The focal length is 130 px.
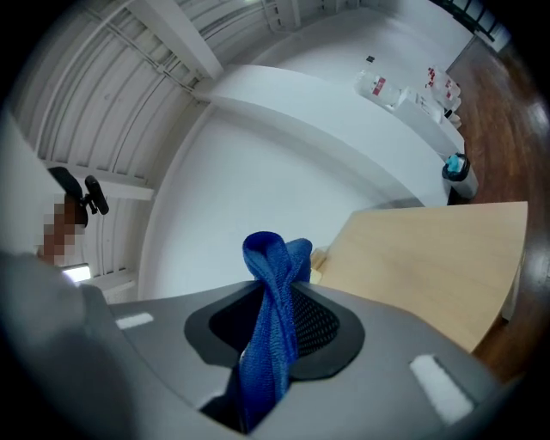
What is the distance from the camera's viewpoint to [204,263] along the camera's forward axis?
4.001 feet

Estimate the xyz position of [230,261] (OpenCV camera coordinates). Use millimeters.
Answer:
(-429, 419, 1159)

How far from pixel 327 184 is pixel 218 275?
1329 millimetres

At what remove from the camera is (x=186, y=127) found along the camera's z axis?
4.038ft

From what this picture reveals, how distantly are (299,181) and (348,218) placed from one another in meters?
0.497

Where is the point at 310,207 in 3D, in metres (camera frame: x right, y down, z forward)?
(0.280, -0.081, 1.028)

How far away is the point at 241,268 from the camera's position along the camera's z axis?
3.727 ft

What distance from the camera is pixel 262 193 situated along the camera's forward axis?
3.626 ft

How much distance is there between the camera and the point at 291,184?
1058mm

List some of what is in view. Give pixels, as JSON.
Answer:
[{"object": "cloth", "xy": [273, 318]}]

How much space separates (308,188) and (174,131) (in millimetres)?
1831

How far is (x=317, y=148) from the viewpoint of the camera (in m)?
1.017

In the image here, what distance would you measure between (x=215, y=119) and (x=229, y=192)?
3.168 ft

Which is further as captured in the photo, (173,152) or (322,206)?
(173,152)

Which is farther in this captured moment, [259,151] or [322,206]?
[259,151]

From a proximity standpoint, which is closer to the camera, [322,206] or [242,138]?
[322,206]

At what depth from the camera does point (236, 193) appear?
1.152 metres

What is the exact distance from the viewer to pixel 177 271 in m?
1.307
